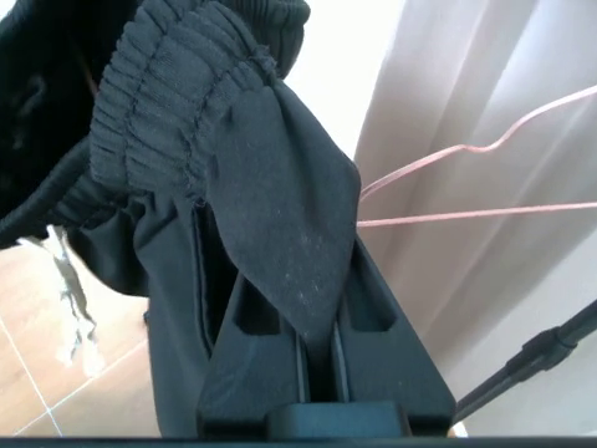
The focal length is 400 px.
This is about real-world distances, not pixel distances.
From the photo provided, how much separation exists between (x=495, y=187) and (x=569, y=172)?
11.0 cm

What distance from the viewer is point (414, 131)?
0.751 metres

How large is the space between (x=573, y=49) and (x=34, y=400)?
138.5 centimetres

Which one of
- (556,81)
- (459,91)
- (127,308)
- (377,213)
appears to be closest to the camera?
(556,81)

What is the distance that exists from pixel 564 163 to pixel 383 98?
0.290 m

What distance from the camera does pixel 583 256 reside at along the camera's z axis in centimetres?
60.0

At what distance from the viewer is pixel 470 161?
66.3cm

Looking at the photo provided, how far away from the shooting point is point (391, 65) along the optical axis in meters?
0.670

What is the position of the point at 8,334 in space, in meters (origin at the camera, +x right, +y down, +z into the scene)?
(-0.886, 0.337, 1.152)

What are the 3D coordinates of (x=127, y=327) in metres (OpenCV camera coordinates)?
(-0.537, 0.327, 1.221)

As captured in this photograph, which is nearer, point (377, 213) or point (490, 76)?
point (490, 76)

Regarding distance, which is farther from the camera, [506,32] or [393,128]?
[393,128]

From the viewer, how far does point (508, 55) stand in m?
0.551

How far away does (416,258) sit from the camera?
0.870 m

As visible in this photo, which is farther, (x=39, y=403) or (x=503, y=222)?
(x=39, y=403)

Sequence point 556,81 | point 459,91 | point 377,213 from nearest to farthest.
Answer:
point 556,81, point 459,91, point 377,213

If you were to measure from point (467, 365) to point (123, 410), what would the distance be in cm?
89.4

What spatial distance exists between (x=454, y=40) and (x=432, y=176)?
0.242 m

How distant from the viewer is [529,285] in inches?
27.21

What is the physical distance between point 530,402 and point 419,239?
16.78 inches

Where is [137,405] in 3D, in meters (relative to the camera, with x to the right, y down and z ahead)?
(-0.450, 0.507, 1.085)

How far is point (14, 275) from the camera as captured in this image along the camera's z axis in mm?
1278

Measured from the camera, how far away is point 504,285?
75.8 centimetres
